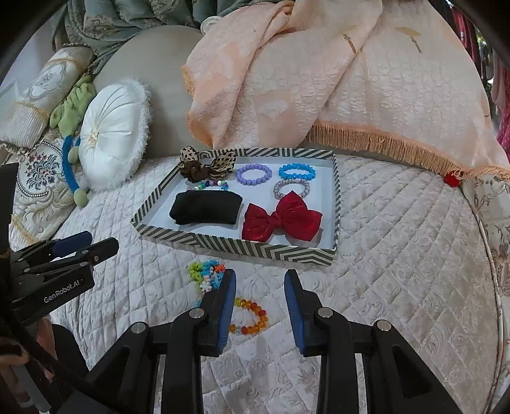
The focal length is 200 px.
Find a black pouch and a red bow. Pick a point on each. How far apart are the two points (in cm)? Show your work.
Black pouch: pixel (200, 206), depth ≈ 28.9 cm
Red bow: pixel (300, 222), depth ≈ 24.7 cm
Difference in the image plane ≈ 14.2 cm
Depth difference = 28.9 - 24.7 = 4.2 cm
Total distance = sqrt(difference in the image plane^2 + depth difference^2) = sqrt(14.2^2 + 4.2^2) = 14.8 cm
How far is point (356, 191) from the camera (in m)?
0.30
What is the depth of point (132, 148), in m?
0.45
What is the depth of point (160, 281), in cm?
25.1
